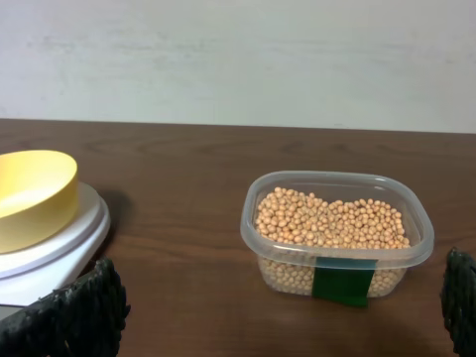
Q: Left or right: where is the green label relative to the jaws?
A: Right.
Q: Robot, how far forward along the gripper's axis is the green label from your fingertips?
A: 14 cm.
Q: How far from the tips of my gripper is the white scale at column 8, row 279?
A: 30 cm.
Q: The pale yellow bowl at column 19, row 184, left of the hand or right of it?
A: Left.
Q: How much does the wrist need to advance for the fingertips to be even with the pale yellow bowl?
A: 23 cm.
